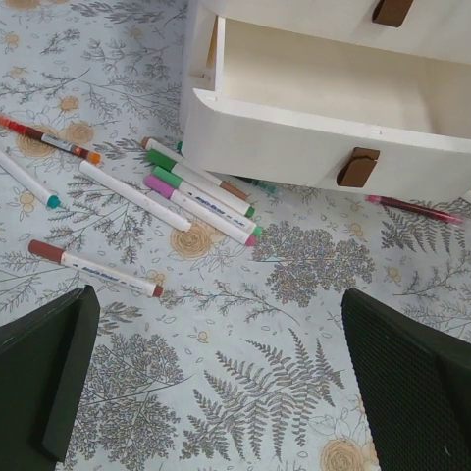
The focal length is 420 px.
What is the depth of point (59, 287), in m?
0.366
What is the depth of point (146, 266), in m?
0.389
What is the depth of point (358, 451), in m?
0.361
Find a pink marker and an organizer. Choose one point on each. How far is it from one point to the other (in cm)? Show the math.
Pink marker: at (165, 190), depth ~ 41.6 cm
Organizer: at (330, 80), depth ~ 40.4 cm
Difference across the image ~ 19.1 cm
Depth difference = 41.6 - 40.4 = 1.2 cm
Total distance = sqrt(difference across the image**2 + depth difference**2) = sqrt(19.1**2 + 1.2**2) = 19.1 cm
